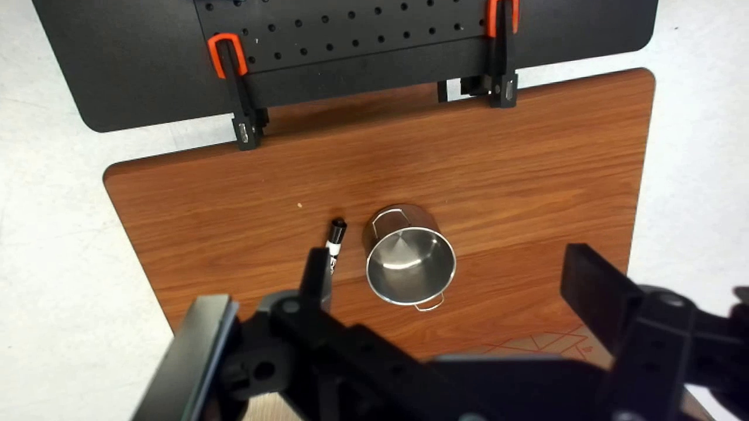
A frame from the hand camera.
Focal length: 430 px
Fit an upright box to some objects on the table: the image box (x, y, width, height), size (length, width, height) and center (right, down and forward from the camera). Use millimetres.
stainless steel pot: [363, 204, 93, 107], [161, 94, 69], [37, 69, 485] mm

